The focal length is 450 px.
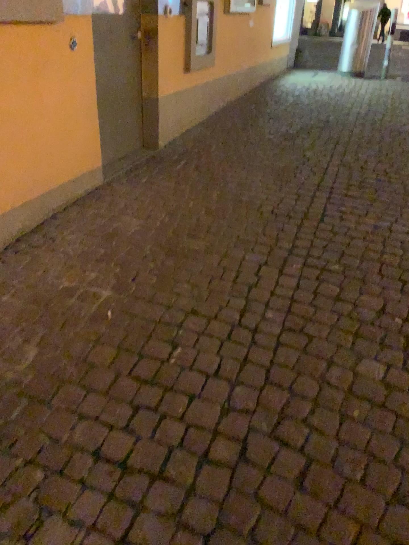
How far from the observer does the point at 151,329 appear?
6.39 feet

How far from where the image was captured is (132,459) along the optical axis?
141cm

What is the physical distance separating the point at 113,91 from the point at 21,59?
1.20 metres

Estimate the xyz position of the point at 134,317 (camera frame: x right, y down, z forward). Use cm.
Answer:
(-31, 23, 201)

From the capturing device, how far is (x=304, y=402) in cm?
163

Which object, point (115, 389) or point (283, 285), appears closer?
point (115, 389)

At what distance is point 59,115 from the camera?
2652 millimetres

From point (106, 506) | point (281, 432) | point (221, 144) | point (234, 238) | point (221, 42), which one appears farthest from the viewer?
point (221, 42)

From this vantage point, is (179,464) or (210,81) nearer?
(179,464)

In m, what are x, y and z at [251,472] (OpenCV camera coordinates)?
(0.15, 0.63, 1.39)

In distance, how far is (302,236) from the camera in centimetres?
277

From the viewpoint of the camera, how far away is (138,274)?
230 centimetres

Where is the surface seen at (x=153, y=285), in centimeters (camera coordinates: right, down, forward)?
(-25, 9, 223)

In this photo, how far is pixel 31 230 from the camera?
8.57ft

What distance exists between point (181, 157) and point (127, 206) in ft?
3.75

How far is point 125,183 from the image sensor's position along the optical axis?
133 inches

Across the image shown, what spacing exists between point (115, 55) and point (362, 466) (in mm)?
3111

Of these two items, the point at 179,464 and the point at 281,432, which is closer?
the point at 179,464

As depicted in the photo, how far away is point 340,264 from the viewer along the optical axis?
8.14 ft

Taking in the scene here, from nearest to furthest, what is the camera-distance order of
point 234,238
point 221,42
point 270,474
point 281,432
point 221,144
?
point 270,474, point 281,432, point 234,238, point 221,144, point 221,42

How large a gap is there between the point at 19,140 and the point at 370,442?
7.09ft

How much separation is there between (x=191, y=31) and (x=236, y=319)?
3150mm

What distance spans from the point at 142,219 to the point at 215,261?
2.18 feet
